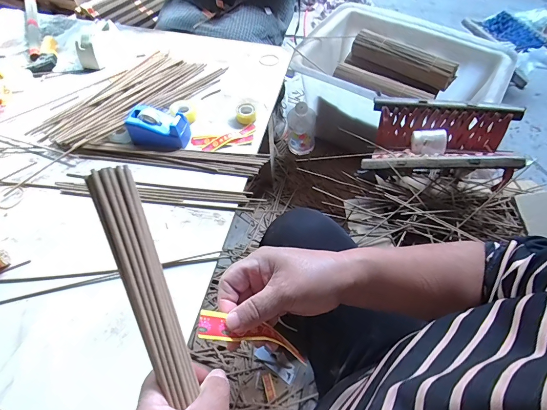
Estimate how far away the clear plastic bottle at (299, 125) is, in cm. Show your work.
Opposite edges: (301, 101), (301, 155)
Real span ≈ 18.5 cm
Span in pixels = 155 − 101 = 54 px
Focal length ≈ 320 px
Depth = focal length × real span ÷ span in pixels = 320 × 18.5 ÷ 54 = 109.6 cm
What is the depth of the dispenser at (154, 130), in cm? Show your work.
Opposite edges: (124, 122), (191, 134)
Real span ≈ 12.0 cm
Span in pixels = √((191 − 124)² + (134 − 122)²) = 68 px
Depth = focal length × real span ÷ span in pixels = 320 × 12.0 ÷ 68 = 56.5 cm
